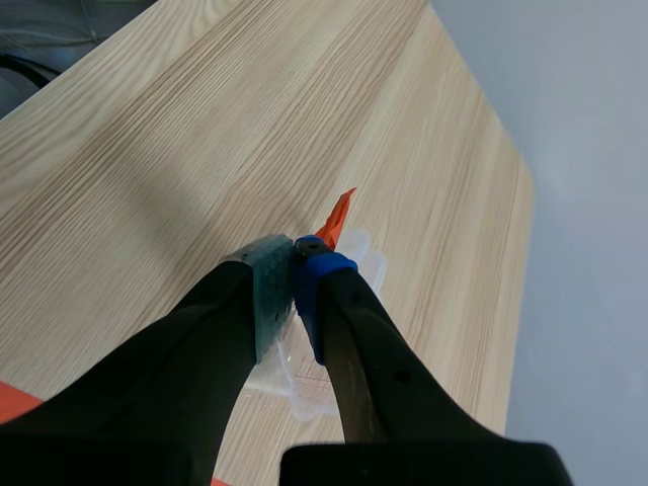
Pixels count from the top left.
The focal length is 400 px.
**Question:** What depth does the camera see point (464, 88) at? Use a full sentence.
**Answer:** The photo places point (464, 88) at a depth of 0.617 m.

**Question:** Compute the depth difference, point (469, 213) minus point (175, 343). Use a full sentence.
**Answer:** The distance from the camera to point (469, 213) exceeds that to point (175, 343) by 0.480 m.

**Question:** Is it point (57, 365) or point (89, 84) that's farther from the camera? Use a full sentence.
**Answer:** Comparing point (89, 84) and point (57, 365), the more distant object is point (89, 84).

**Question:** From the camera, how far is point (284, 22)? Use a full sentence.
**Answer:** The depth of point (284, 22) is 0.376 m.

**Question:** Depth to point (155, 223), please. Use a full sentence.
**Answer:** Seen from the camera, point (155, 223) lies at a depth of 0.261 m.

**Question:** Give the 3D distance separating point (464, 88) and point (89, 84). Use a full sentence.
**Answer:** The 3D distance between point (464, 88) and point (89, 84) comes to 0.535 m.

